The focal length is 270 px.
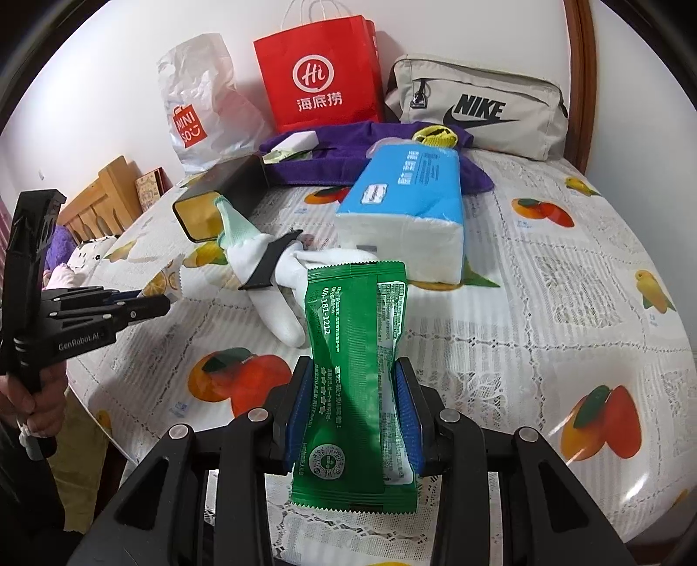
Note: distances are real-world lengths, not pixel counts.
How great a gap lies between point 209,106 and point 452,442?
2.011ft

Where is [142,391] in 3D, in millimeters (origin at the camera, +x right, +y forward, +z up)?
(-172, 156, -77)

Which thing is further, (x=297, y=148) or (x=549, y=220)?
(x=297, y=148)

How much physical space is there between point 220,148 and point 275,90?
0.174 m

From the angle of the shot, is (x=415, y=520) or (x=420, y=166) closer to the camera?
(x=415, y=520)

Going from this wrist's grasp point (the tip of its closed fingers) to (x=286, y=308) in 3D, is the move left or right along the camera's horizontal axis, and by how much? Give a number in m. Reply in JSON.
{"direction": "left", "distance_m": 0.048}

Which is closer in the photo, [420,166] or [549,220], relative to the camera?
[420,166]

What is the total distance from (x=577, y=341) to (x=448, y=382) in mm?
104

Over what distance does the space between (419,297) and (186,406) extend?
0.601 feet

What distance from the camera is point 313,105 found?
443 millimetres

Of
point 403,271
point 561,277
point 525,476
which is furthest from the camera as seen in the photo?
point 561,277

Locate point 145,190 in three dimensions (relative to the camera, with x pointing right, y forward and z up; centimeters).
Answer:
(-78.1, 72.0, 39.3)

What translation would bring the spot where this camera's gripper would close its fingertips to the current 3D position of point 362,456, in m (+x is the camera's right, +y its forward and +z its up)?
(0.002, -0.035, -0.028)

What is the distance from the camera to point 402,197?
0.173 m

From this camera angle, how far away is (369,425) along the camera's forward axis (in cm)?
9.9

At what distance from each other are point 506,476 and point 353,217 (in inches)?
6.46

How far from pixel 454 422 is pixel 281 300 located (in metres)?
0.144

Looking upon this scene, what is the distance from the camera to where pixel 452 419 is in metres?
0.073

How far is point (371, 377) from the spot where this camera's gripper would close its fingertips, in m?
0.022

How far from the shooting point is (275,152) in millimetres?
389

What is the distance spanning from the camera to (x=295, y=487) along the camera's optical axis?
0.090 m

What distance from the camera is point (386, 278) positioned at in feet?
0.452

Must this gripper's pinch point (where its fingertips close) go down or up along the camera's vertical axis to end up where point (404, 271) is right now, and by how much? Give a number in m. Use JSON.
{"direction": "up", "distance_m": 0.049}

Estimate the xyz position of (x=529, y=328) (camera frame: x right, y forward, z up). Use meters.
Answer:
(0.120, 0.155, -0.022)

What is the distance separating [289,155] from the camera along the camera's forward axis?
0.375m

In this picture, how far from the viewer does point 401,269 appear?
0.463 feet

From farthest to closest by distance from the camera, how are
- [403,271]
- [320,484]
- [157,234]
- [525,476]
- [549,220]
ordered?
[157,234] → [549,220] → [403,271] → [320,484] → [525,476]
